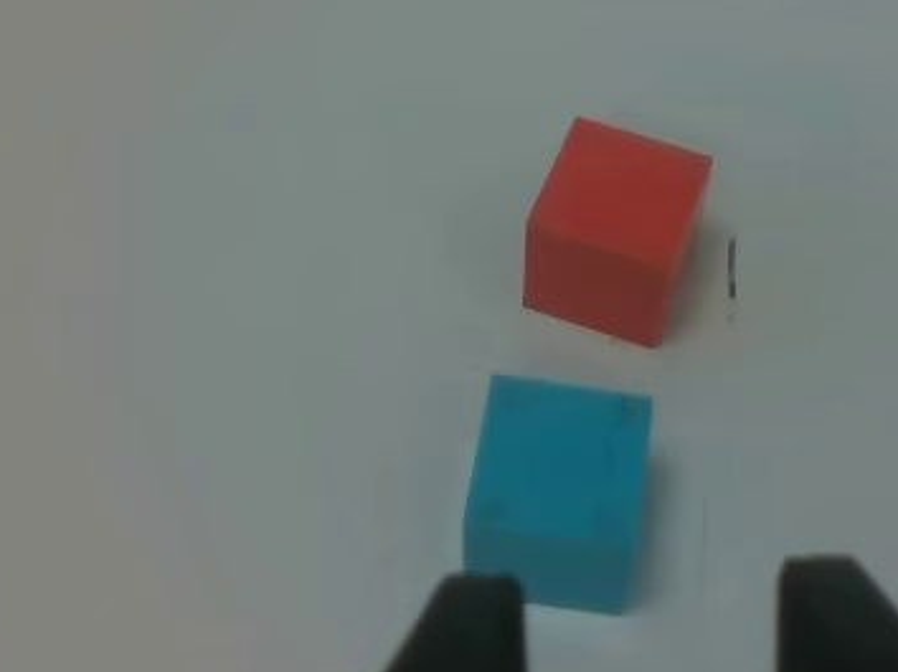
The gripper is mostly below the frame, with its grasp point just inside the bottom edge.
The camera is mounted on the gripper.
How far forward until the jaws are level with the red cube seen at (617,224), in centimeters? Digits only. 27.4
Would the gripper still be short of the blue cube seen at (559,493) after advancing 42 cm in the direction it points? nope
